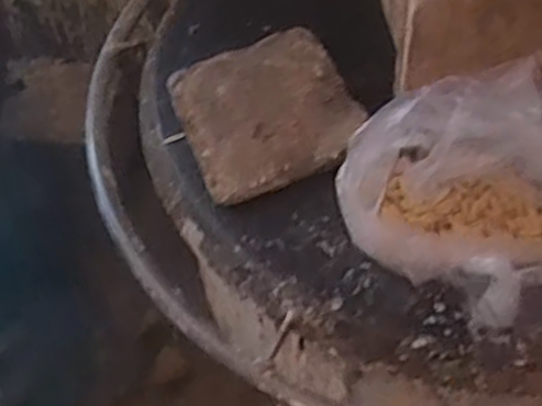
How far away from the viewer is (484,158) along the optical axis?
0.63 m

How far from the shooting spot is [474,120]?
0.62 m

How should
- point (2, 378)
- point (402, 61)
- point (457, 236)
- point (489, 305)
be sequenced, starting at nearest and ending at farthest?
1. point (489, 305)
2. point (457, 236)
3. point (402, 61)
4. point (2, 378)

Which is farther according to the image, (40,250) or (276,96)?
(40,250)

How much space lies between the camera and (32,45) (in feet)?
4.81

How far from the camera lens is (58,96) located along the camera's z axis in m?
1.40

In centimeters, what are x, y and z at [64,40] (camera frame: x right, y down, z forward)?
(-37.6, -29.7, 142.1)

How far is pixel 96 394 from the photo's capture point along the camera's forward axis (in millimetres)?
1330

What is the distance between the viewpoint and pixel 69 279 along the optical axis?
4.399 feet

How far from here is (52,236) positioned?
4.369ft

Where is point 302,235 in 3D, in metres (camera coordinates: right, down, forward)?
(0.027, 0.027, 0.661)

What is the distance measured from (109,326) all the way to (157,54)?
686mm

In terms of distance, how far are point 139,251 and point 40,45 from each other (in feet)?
2.94

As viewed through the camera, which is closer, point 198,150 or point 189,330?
point 189,330

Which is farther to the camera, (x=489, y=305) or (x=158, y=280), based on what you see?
(x=158, y=280)

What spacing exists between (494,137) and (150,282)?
30.7 centimetres

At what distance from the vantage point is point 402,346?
1.978 feet

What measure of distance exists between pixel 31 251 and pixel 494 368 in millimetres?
907

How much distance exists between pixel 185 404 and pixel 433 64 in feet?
2.92

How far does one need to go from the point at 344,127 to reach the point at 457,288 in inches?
7.12

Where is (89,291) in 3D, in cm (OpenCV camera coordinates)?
(-31.2, 15.2, 135.4)

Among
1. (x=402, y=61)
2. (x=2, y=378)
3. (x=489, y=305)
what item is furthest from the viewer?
(x=2, y=378)

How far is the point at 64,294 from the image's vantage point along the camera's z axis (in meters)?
1.33
